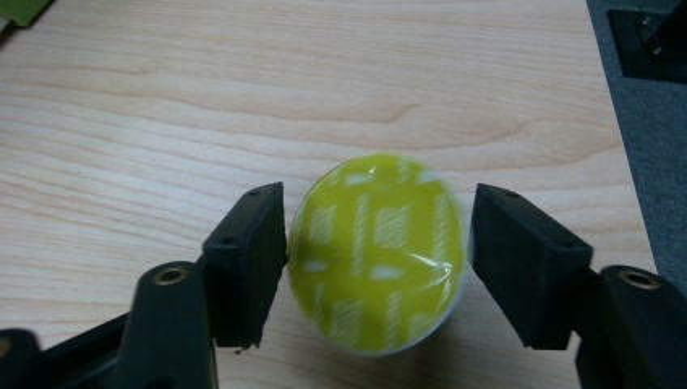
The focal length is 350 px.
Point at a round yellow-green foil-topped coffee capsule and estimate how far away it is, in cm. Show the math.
Pixel: (378, 240)
Endpoints: (377, 154), (377, 354)
Size in the image = 354 - 154 = 200 px
True size ≈ 4.7 cm
Distance from the camera = focal length × true size / size in the image = 350 × 4.7 / 200 = 8.2 cm
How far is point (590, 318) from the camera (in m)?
0.07
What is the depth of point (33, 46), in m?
0.19
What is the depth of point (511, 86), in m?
0.17
